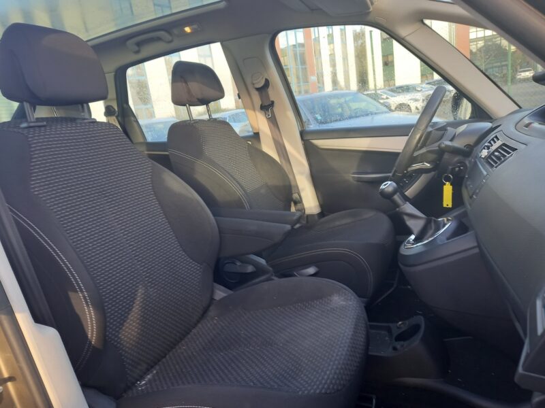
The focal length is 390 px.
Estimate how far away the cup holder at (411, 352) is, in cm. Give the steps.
Opposite edges: (368, 350), (445, 350)
True span ≈ 23.8 cm
Span in pixels = 445 − 368 = 77 px
Distance from the camera = focal length × true span / span in pixels = 390 × 23.8 / 77 = 120.5 cm
